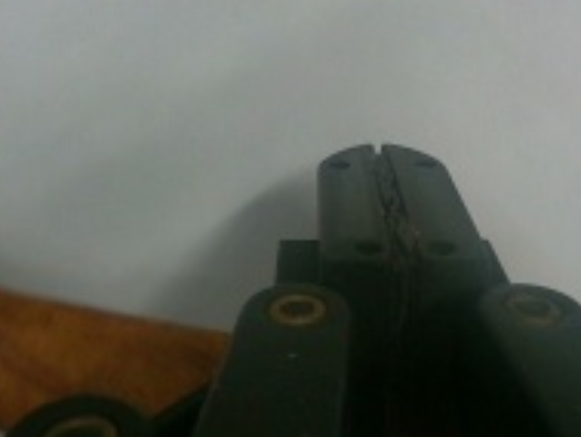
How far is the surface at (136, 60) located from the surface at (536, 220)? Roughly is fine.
roughly 8 cm
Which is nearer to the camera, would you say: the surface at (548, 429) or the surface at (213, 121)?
the surface at (548, 429)
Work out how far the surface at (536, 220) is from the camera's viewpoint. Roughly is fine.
roughly 12 cm
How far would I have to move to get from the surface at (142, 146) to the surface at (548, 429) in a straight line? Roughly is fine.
roughly 8 cm
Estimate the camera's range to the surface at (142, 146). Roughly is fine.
roughly 12 cm
